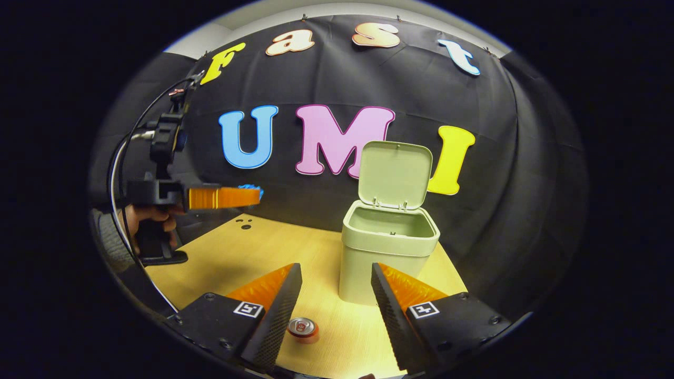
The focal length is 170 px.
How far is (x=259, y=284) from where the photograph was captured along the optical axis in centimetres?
9.9

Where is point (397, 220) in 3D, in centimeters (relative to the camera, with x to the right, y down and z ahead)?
(17.8, 8.9, 47.4)

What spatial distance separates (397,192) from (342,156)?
25.4cm

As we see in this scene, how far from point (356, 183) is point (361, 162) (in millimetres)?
199

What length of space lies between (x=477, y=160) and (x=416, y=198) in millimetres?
377

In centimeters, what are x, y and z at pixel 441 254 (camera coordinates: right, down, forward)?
(46.0, 30.1, 59.8)

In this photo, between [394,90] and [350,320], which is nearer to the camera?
[350,320]

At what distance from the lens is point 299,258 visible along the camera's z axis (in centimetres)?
57.1

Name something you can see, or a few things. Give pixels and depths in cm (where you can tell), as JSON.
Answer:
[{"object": "pop can", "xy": [302, 328]}, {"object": "wooden table", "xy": [274, 252], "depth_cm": 58.5}, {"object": "blue paper", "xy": [250, 187]}]

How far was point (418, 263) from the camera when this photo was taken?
0.915 feet

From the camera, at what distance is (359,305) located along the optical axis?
14.21 inches

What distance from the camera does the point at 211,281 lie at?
34.9 centimetres

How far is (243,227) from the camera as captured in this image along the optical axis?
0.745m

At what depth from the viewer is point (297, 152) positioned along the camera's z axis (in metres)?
0.614

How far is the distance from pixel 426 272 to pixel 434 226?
0.336 metres

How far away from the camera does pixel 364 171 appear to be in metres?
0.447

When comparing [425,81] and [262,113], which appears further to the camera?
[262,113]

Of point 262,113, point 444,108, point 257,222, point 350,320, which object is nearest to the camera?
point 350,320
